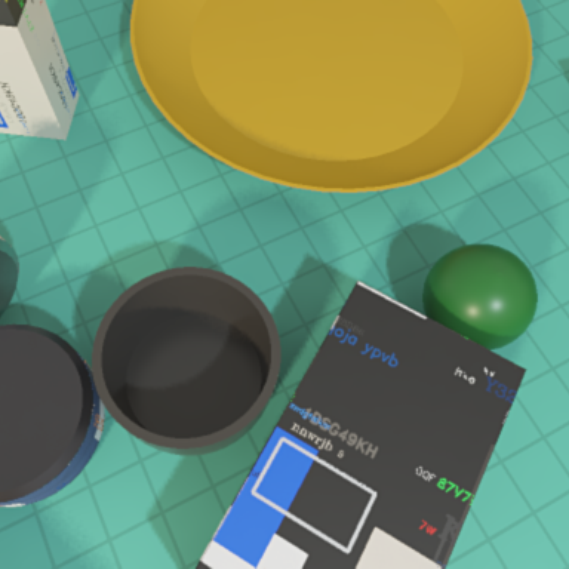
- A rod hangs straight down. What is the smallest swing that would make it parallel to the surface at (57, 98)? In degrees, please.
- 1 degree
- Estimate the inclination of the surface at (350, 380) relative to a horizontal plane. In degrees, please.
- 0 degrees
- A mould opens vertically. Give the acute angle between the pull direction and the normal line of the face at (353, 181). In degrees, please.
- 34 degrees
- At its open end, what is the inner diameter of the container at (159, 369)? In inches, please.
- 3.1 inches
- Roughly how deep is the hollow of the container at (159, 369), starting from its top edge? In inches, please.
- 1.8 inches
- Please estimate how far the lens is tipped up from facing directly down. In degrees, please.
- 24 degrees
